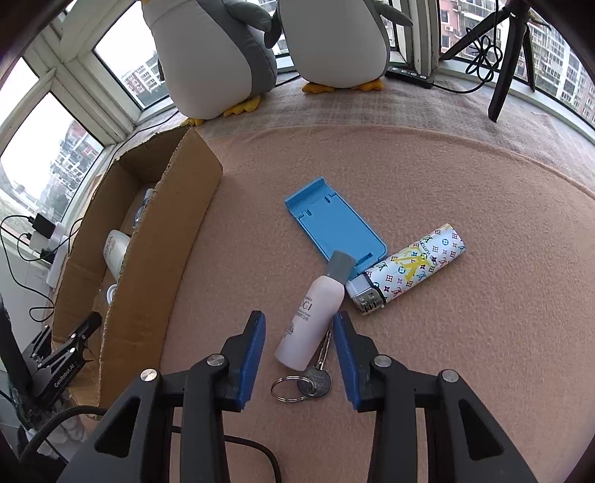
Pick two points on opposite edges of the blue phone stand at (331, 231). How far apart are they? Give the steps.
True size ≈ 3.7 cm
Edge pixels: (315, 246), (354, 210)
Size in pixels = √((354 - 315)² + (246 - 210)²) = 53 px
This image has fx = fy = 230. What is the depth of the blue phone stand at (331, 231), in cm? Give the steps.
Distance from the camera = focal length × true size / size in pixels = 230 × 3.7 / 53 = 16.1 cm
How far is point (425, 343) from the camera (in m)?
0.112
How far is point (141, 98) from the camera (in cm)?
39.6
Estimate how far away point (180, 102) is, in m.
0.252
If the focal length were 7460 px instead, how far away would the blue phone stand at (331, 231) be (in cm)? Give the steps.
Distance from the camera = focal length × true size / size in pixels = 7460 × 3.7 / 53 = 520.8 cm
